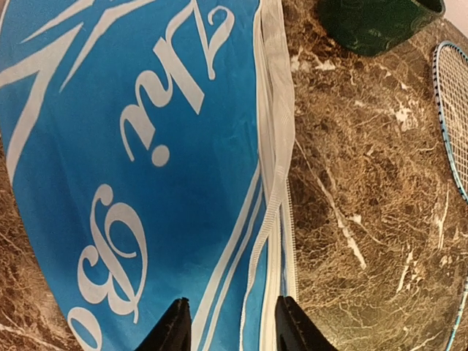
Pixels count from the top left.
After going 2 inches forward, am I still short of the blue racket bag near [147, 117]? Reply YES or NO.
YES
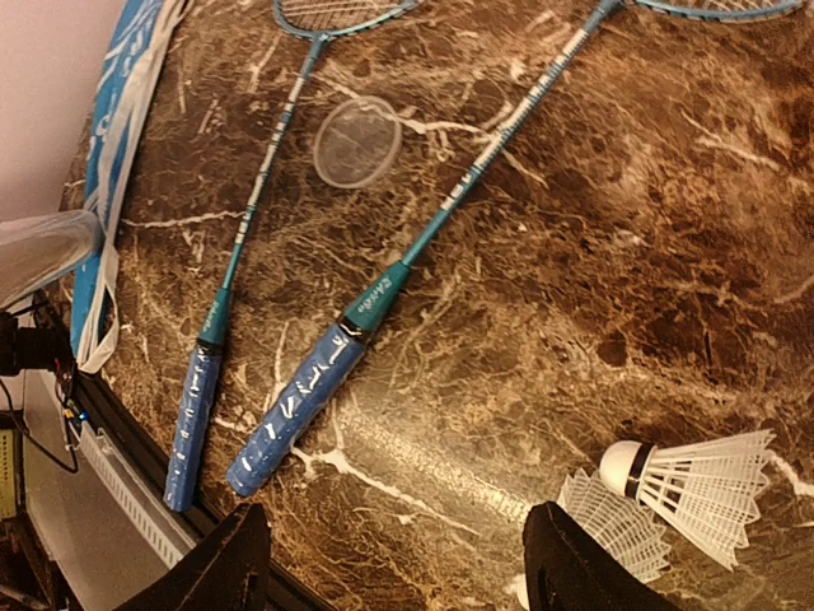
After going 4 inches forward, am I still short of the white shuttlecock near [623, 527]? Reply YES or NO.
NO
